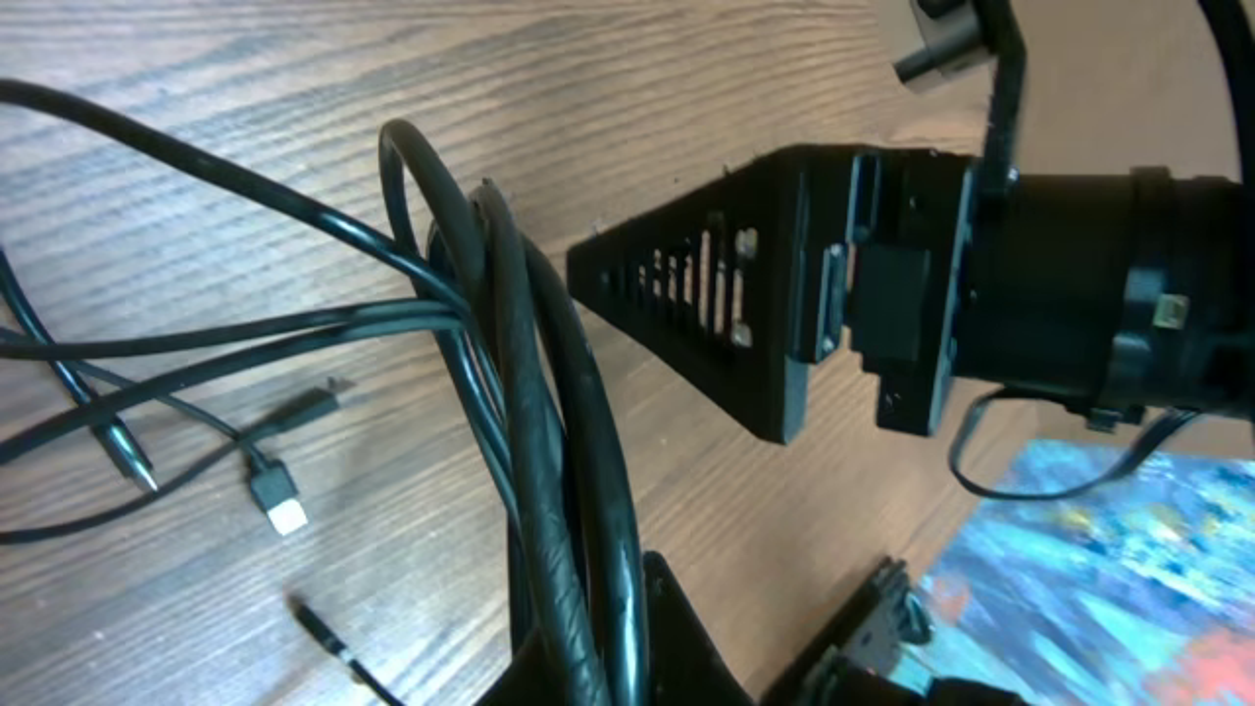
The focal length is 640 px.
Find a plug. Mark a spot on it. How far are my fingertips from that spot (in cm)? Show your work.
Where the fingertips would meet: pixel (622, 579), depth ≈ 9.5 cm
Plug: pixel (271, 487), depth ≈ 26.6 cm
Ahead = object depth − fingertip depth = 26.6 − 9.5 = 17.1 cm
Right of the fingertips ≈ -14.9 cm
Down from the fingertips ≈ 2.2 cm
Distance = √(ahead² + right² + down²) = √(17.1² + (-14.9)² + 2.2²) = 22.8 cm
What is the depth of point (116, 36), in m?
0.237
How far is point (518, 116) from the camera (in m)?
0.345
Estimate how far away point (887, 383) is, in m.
0.150
